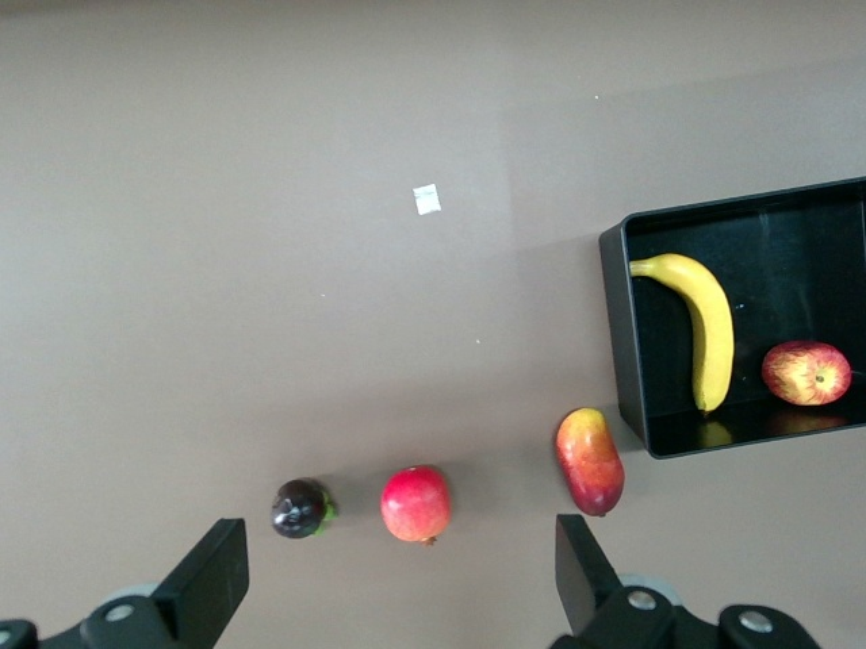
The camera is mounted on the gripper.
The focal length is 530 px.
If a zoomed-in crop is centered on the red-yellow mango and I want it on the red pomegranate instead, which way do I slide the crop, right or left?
Left
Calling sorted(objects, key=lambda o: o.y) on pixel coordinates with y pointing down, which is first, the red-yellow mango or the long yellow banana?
The long yellow banana
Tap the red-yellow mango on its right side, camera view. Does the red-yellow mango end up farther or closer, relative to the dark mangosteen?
Closer
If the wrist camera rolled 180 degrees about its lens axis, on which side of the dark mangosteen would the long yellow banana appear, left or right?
Left
